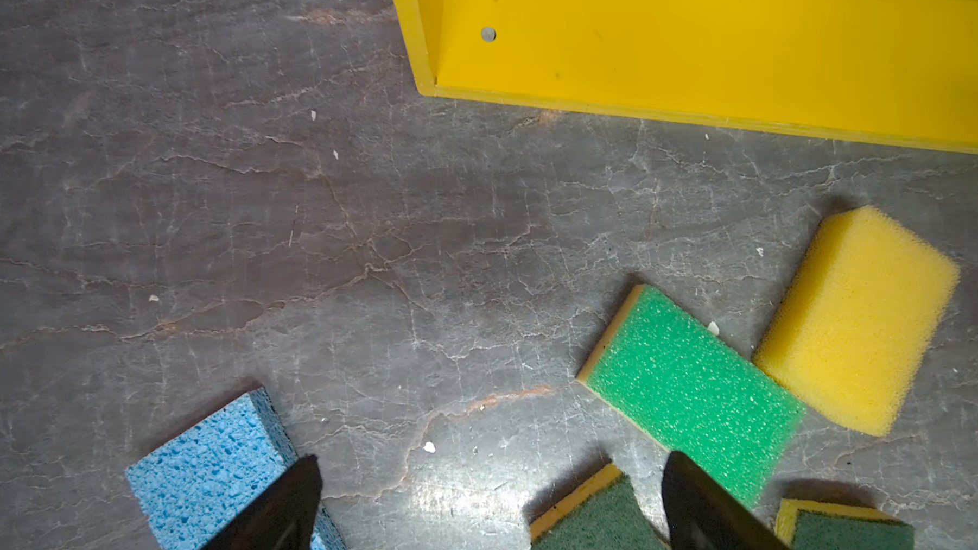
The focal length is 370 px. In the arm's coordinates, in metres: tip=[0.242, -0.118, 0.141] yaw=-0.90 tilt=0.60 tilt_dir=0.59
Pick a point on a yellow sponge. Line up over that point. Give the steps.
Yellow sponge: pixel (844, 343)
Where the gripper would land: (480, 381)
Offset right in the picture ≈ 0.211 m
Offset up in the picture ≈ 0.021 m
Picture right, in the arm's axes = (cos(yaw), sin(yaw)) = (cos(-0.90), sin(-0.90)) = (0.622, -0.783)
Picture up, in the arm's axes = (-sin(yaw), cos(yaw)) = (0.783, 0.622)
Move = offset right × picture right + offset up × picture up = 0.211 × (0.622, -0.783) + 0.021 × (0.783, 0.622) = (0.148, -0.152) m
Target = tip + move = (0.242, -0.118) + (0.148, -0.152) = (0.390, -0.270) m
Length of the move = √(0.148² + (-0.152)²) = 0.212 m
Lined up already (within 0.02 m)? 0.212 ≥ 0.02, so no
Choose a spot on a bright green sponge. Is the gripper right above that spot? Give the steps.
Bright green sponge: pixel (659, 368)
Where the gripper would land: (480, 381)
Offset right in the picture ≈ 0.102 m
Offset up in the picture ≈ 0.008 m
Picture right, in the arm's axes = (cos(yaw), sin(yaw)) = (cos(-0.90), sin(-0.90)) = (0.622, -0.783)
Picture up, in the arm's axes = (-sin(yaw), cos(yaw)) = (0.783, 0.622)
Move = offset right × picture right + offset up × picture up = 0.102 × (0.622, -0.783) + 0.008 × (0.783, 0.622) = (0.070, -0.075) m
Target = tip + move = (0.242, -0.118) + (0.070, -0.075) = (0.312, -0.193) m
Length of the move = √(0.070² + (-0.075)²) = 0.103 m
Lined up (within 0.02 m)? 0.103 ≥ 0.02, so no
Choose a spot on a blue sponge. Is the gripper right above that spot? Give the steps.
Blue sponge: pixel (207, 473)
Where the gripper would land: (480, 381)
Offset right in the picture ≈ -0.151 m
Offset up in the picture ≈ -0.042 m
Picture right, in the arm's axes = (cos(yaw), sin(yaw)) = (cos(-0.90), sin(-0.90)) = (0.622, -0.783)
Picture up, in the arm's axes = (-sin(yaw), cos(yaw)) = (0.783, 0.622)
Move = offset right × picture right + offset up × picture up = -0.151 × (0.622, -0.783) + (-0.042) × (0.783, 0.622) = (-0.127, 0.092) m
Target = tip + move = (0.242, -0.118) + (-0.127, 0.092) = (0.115, -0.026) m
Length of the move = √((-0.127)² + 0.092²) = 0.157 m
Lined up (within 0.02 m)? 0.157 ≥ 0.02, so no
